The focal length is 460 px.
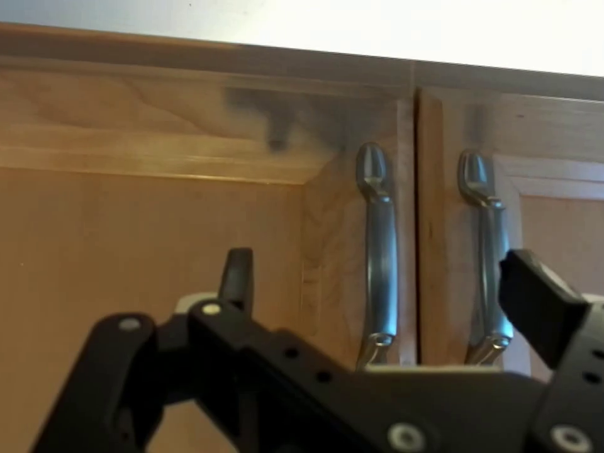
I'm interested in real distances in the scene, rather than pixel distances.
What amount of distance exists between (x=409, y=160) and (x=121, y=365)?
0.20 metres

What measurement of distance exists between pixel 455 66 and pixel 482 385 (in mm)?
232

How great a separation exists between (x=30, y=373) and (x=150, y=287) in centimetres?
6.6

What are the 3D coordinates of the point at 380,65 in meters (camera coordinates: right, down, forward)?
(0.046, -0.095, 0.273)

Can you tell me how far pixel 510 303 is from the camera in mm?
155

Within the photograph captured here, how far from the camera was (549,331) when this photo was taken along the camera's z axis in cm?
13.3

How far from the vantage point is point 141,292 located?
0.740 ft

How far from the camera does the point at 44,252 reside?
0.734 ft

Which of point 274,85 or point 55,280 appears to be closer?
point 55,280

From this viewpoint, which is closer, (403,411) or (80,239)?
(403,411)

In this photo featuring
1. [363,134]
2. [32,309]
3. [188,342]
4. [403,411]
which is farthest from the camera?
[363,134]

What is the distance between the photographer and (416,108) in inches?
10.26

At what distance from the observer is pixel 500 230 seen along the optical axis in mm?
226

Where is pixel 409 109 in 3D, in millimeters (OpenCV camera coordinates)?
(60, -66, 261)

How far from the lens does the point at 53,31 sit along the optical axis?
255 millimetres

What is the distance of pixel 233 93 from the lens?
262 millimetres

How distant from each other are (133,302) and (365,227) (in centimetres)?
12.1

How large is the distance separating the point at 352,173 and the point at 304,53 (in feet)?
0.26

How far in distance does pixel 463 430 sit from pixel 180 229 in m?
0.18

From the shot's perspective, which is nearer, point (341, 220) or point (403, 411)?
point (403, 411)

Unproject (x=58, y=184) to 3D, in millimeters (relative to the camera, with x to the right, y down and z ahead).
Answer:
(-124, -22, 232)

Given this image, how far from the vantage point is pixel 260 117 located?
0.26 meters

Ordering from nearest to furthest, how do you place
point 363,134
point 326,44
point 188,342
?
point 188,342 → point 363,134 → point 326,44
